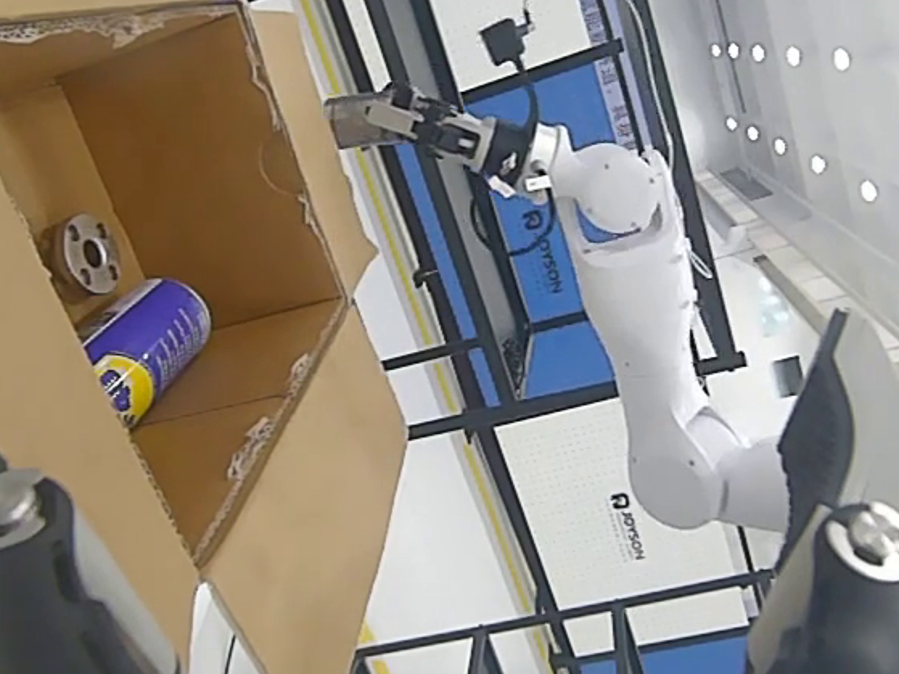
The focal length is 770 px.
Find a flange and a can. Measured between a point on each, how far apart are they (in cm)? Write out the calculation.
Flange: pixel (81, 251), depth ≈ 49.9 cm
Can: pixel (148, 337), depth ≈ 48.4 cm
Offset in the image plane ≈ 7.4 cm
Depth offset = 49.9 - 48.4 = 1.5 cm
Distance = √(offset in the image plane² + depth offset²) = √(7.4² + 1.5²) = 7.6 cm
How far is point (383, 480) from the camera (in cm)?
54.4
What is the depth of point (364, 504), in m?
0.498
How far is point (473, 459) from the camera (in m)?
3.546
